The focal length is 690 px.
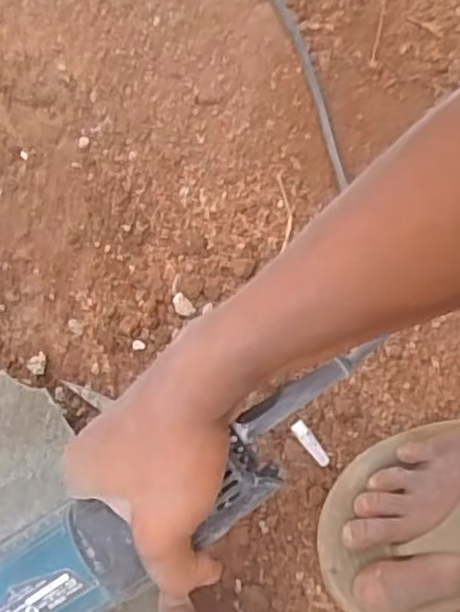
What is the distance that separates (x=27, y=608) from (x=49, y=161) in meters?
0.348

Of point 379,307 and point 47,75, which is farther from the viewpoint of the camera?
point 47,75

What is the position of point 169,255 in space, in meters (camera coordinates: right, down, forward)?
(-0.048, -0.038, 0.547)

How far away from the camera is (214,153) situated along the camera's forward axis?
0.567 m

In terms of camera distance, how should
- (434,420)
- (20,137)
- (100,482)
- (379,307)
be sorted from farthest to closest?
(20,137) → (434,420) → (100,482) → (379,307)

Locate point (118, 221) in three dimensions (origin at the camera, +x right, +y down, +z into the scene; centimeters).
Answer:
(-8.8, -6.5, 54.9)

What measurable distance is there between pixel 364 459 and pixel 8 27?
441mm

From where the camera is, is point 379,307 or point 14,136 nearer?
point 379,307

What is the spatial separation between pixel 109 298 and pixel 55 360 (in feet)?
0.211

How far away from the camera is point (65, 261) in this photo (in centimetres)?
54.6

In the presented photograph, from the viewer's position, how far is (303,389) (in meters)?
0.370

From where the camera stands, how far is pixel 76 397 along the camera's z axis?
0.524m

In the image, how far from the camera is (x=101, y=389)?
0.532m

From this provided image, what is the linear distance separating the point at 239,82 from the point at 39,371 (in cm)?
27.7

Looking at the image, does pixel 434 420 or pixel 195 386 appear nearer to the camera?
pixel 195 386

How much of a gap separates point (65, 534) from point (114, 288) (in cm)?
22.8

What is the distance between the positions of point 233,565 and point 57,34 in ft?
1.445

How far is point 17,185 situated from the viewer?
553 millimetres

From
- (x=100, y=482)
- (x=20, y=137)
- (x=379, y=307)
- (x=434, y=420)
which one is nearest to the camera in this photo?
(x=379, y=307)

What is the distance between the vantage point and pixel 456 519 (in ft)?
1.450

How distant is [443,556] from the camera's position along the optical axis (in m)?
0.435

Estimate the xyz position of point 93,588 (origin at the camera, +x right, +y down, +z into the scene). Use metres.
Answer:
(-0.070, 0.145, 0.340)

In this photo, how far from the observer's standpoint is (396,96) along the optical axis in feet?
1.886
